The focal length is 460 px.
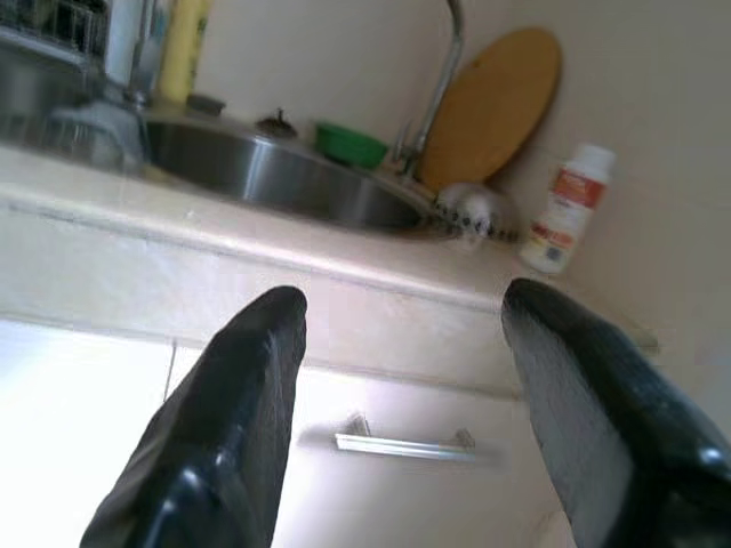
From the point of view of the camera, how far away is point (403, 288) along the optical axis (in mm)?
331

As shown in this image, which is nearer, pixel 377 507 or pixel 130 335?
pixel 130 335

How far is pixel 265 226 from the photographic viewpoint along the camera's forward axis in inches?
13.13

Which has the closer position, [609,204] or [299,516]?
[299,516]

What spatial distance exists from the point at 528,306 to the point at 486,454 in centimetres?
34.8

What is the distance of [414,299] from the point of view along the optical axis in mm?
337

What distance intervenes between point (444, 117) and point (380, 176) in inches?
7.04

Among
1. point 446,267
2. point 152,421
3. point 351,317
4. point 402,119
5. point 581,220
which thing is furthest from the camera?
point 402,119

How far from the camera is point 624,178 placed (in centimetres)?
50.2

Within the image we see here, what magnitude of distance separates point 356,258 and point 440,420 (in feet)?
0.537

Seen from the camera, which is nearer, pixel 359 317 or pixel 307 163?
pixel 359 317

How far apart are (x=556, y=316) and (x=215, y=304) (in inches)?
10.34

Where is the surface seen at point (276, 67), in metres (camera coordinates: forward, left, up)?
(0.802, 0.154, 0.347)

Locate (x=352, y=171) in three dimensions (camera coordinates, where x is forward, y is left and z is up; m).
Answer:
(0.750, 0.022, 0.155)

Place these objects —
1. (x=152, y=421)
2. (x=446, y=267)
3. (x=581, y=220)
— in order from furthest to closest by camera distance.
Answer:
1. (x=581, y=220)
2. (x=446, y=267)
3. (x=152, y=421)

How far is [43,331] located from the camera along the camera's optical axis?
29.2 cm

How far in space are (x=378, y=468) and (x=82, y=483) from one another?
234 millimetres

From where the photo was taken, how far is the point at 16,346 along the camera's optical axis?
0.963 ft

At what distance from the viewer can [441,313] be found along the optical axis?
0.347 metres

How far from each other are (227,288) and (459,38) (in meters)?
0.645

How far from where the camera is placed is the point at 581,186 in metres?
0.467

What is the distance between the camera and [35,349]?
0.297m

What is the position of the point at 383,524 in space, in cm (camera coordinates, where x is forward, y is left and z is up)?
(43.9, -1.6, -24.5)
